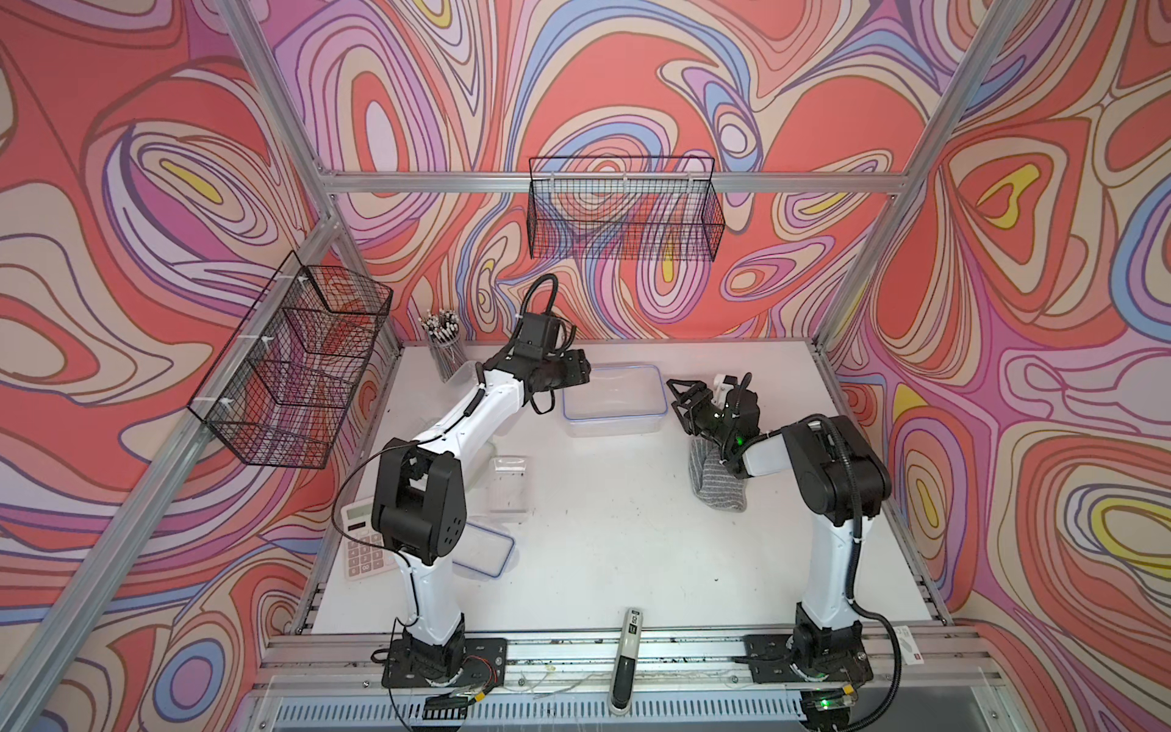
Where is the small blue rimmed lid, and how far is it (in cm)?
(483, 551), 87.2 cm
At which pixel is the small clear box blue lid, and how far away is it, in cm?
(506, 495), 94.9 cm
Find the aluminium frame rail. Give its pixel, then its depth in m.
(332, 182), 0.893 m
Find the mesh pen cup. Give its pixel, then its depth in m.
(441, 327), 1.007 m
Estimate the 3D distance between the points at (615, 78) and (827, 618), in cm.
94.2
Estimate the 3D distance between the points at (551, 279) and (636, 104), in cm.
38.2
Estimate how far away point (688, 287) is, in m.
1.140
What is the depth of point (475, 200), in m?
0.961
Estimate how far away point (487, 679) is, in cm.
72.3
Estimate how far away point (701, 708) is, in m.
0.710
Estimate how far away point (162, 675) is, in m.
0.576
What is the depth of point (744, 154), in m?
0.899
